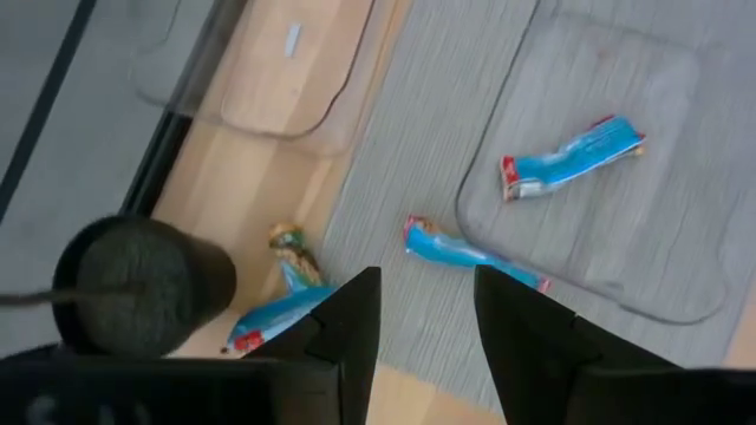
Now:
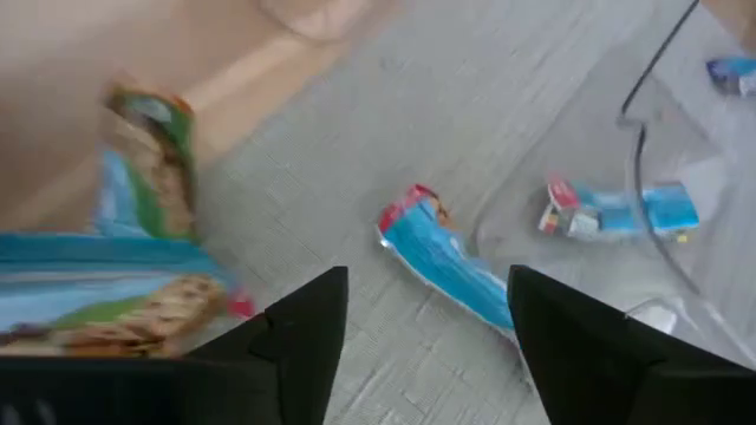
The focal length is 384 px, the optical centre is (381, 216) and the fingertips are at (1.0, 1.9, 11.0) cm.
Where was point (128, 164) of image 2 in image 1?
[288, 264]
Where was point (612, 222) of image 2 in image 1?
[555, 177]
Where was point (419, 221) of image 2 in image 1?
[416, 236]
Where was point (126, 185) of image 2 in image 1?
[291, 271]
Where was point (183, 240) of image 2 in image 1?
[319, 284]
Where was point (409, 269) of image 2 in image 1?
[426, 260]
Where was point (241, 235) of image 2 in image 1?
[341, 273]
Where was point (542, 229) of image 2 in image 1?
[506, 199]
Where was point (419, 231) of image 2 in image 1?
[418, 241]
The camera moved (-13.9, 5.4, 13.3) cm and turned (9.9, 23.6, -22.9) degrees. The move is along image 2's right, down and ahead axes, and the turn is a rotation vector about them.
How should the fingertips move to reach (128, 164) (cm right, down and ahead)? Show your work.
Same point in image 1: (288, 264)
Lens distortion: small
Corrected for the turn = (288, 264) rotated by (-9.9, -23.6, 22.9) degrees = (55, 263)
Parallax in y = 263 - 164 = 99 px
Pixels from centre = 263 - 216 = 47 px
Depth = (focal length * move down - pixels from centre * move ahead) / parallax = (384 * 5.4 - 47 * 13.3) / 99 = (2073.6 - 625.1) / 99 = 1448.5 / 99 = 14.6 cm
Right of the camera ≈ -9.8 cm
Down from the camera ≈ -2.0 cm
From the fingertips = (right, down, depth) - fingertips = (-9.8, -2.0, 14.6) - (1.0, 1.9, 11.0) = (-10.8, -3.9, 3.6) cm
Between the fingers? no
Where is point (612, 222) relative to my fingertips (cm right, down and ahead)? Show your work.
Same point in image 1: (555, 177)
Lens distortion: small
Corrected for the turn = (555, 177) rotated by (-9.9, -23.6, 22.9) degrees = (379, 278)
Parallax in x = 379 - 612 = -233 px
Pixels from centre = 379 - 381 = -2 px
Depth = (focal length * move right - pixels from centre * move ahead) / parallax = (384 * (-13.9) - (-2) * 13.3) / (-233) = (-5337.6 - (-26.6)) / (-233) = -5311 / (-233) = 22.8 cm
Right of the camera ≈ 13.9 cm
Down from the camera ≈ 0.4 cm
From the fingertips = (right, down, depth) - fingertips = (13.9, 0.4, 22.8) - (1.0, 1.9, 11.0) = (12.9, -1.5, 11.8) cm
Between the fingers? no
